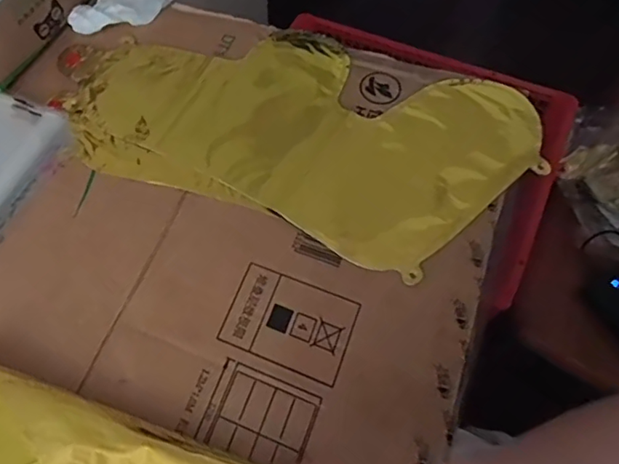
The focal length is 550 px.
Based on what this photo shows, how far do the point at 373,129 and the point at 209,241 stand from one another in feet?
0.583

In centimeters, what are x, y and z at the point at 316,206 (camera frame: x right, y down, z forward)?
(0.4, -2.2, 45.6)

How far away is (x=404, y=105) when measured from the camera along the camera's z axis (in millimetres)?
502

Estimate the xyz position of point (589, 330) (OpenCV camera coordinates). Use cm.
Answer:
(36.7, 12.8, 78.1)

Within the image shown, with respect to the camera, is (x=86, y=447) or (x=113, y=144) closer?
(x=86, y=447)

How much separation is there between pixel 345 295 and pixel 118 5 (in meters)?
0.372

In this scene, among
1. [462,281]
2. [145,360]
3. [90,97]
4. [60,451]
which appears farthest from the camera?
[90,97]

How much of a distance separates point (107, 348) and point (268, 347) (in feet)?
0.388

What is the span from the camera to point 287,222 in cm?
44.6

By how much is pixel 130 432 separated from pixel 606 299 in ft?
2.219

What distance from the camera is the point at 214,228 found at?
440mm

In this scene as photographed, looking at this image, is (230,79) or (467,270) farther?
(230,79)

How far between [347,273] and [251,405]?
0.400 feet

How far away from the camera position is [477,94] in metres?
0.510

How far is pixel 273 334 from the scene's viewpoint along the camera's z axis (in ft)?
1.339

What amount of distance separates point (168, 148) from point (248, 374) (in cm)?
20.8

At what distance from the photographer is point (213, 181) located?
45.7 cm

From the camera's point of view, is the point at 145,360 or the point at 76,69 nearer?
the point at 145,360

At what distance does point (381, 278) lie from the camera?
43.3 centimetres

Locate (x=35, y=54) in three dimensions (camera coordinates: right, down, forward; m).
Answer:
(-0.279, -0.180, 0.520)

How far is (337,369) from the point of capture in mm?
402

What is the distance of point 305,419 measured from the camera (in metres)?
0.386

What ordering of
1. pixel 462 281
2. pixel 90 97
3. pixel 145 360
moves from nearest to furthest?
1. pixel 145 360
2. pixel 462 281
3. pixel 90 97
